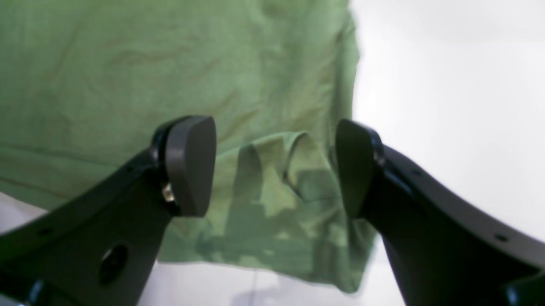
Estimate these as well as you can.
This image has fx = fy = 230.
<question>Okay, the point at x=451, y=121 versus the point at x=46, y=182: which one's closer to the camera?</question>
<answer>point at x=451, y=121</answer>
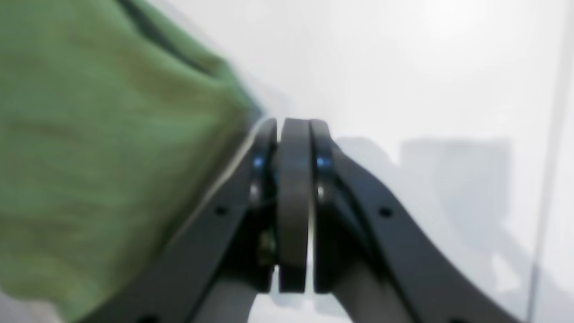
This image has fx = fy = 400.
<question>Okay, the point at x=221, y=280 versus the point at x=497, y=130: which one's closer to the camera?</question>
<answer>point at x=221, y=280</answer>
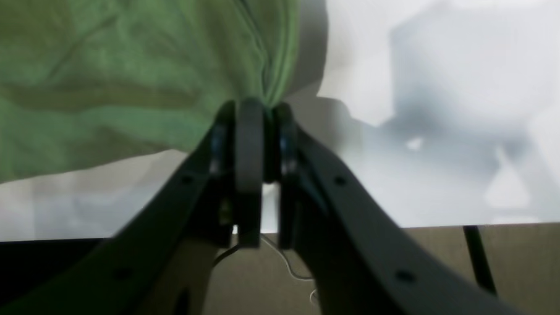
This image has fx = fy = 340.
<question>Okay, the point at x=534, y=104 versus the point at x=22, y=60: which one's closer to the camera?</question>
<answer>point at x=534, y=104</answer>
